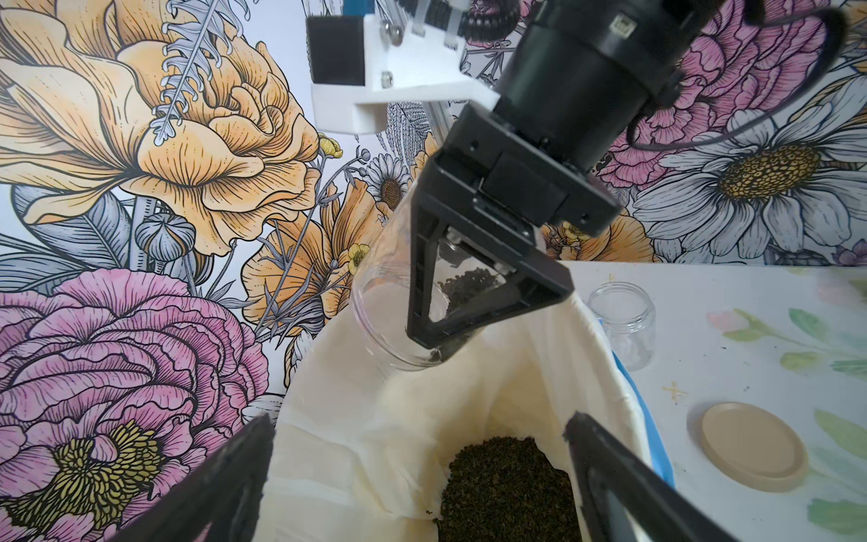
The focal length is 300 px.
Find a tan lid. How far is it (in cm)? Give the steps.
Location: (751, 445)
Endpoints: (736, 480), (770, 413)
Size in pixels = sqrt((770 - 736)^2 + (480 - 413)^2) = 75 px
Real size ≈ 8.3 cm
Depth = focal length * real size / size in pixels = 300 * 8.3 / 75 = 33.2 cm
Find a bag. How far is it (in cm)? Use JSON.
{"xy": [375, 426], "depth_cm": 30.2}
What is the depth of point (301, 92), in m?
0.457
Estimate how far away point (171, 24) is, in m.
0.340
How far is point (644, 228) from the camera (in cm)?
61.9
